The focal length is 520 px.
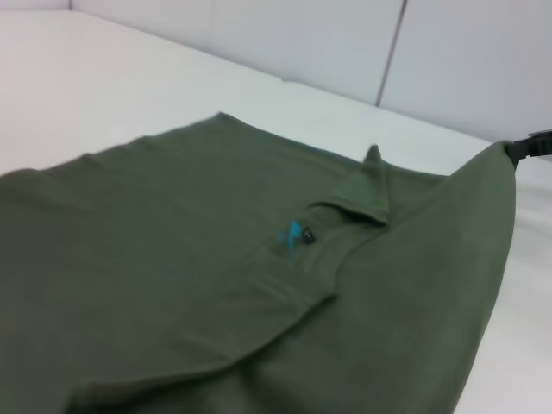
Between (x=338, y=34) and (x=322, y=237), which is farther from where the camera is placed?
(x=338, y=34)

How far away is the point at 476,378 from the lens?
1.118ft

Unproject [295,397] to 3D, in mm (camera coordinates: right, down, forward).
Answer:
(14, 105, 296)

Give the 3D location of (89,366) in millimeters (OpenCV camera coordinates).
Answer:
(-100, 86, 293)

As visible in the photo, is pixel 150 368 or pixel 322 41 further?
pixel 322 41

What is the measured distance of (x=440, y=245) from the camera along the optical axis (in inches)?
18.36

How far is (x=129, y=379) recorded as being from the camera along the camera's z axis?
0.935ft

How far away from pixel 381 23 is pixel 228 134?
40.4cm

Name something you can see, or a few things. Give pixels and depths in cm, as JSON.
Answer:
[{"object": "wall panels", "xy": [302, 44], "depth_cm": 97.4}]

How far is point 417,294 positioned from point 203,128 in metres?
0.37

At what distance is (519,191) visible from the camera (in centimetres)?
66.7

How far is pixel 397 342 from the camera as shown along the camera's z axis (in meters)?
0.35

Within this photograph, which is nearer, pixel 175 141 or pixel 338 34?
pixel 175 141

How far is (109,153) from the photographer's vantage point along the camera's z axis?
1.814 feet

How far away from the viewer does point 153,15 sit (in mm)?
1125

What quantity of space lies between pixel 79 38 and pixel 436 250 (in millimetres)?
833

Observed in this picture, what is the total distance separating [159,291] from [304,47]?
0.72 meters

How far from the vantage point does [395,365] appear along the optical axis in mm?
330
